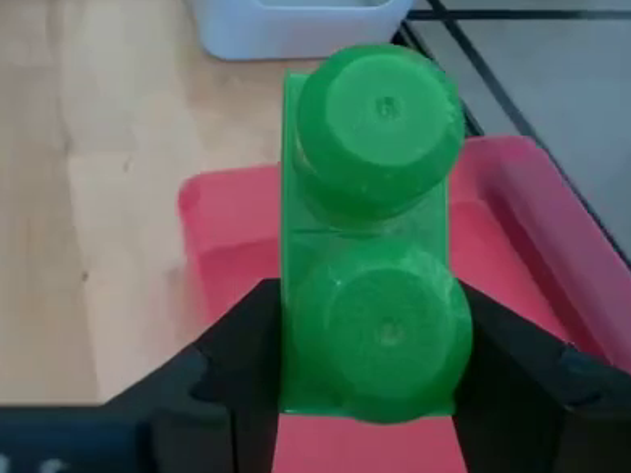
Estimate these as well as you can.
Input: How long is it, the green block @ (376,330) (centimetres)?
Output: I'd guess 5.4 centimetres.
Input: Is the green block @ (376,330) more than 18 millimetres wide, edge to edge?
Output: Yep.
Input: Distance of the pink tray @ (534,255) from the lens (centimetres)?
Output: Roughly 36.5 centimetres.
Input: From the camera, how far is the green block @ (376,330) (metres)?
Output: About 0.073 metres from the camera.
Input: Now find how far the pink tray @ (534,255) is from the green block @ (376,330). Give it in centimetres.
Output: It's about 33.0 centimetres.
